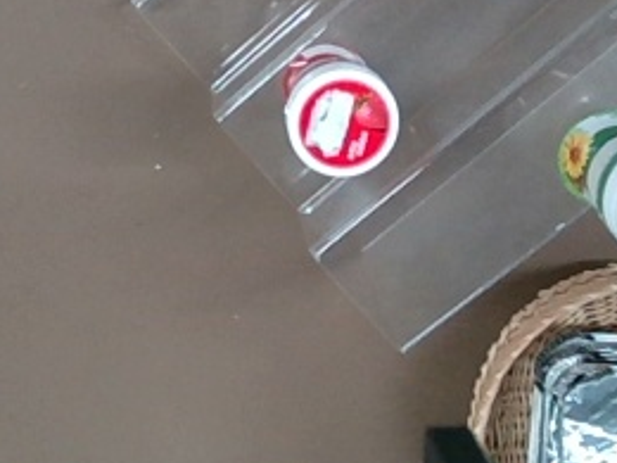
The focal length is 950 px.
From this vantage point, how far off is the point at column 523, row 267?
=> That's 661 mm.
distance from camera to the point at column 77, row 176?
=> Depth: 607 mm.
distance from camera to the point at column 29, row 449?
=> Somewhere near 681 mm.
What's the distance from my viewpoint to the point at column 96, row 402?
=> Around 670 mm.
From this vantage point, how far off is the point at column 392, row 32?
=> Around 586 mm.
